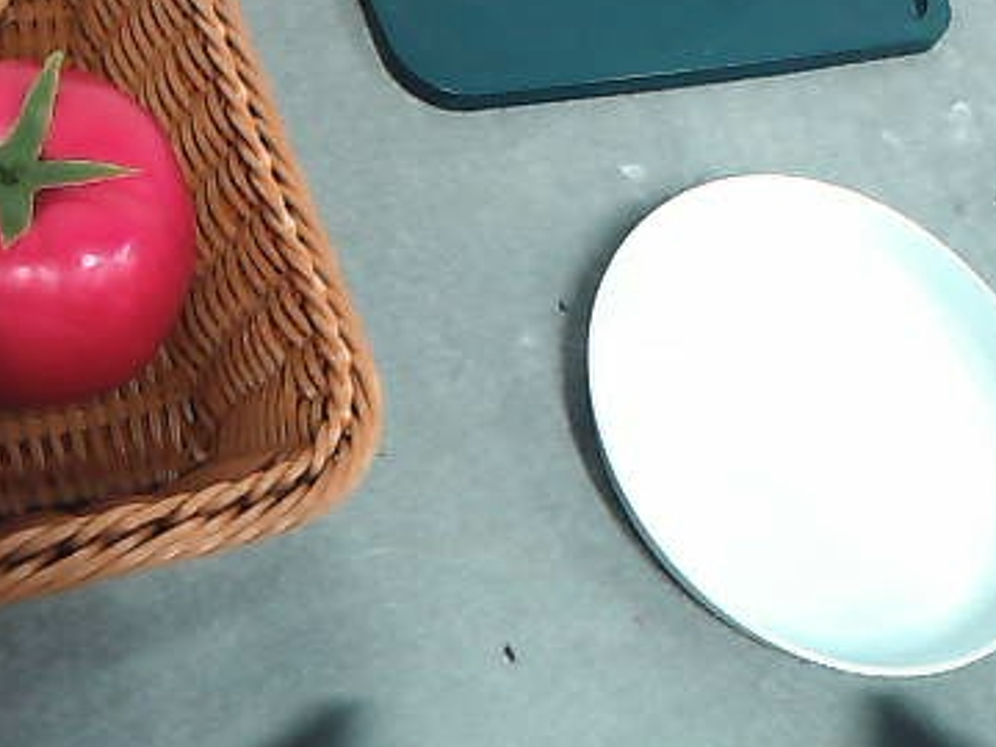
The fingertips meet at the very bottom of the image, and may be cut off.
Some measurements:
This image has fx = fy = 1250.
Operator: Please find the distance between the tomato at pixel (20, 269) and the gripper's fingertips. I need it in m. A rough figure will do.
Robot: 0.21 m.
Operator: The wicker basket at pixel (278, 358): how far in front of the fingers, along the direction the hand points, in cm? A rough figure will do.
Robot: 21 cm.
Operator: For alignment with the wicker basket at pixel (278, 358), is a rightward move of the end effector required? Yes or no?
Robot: No.
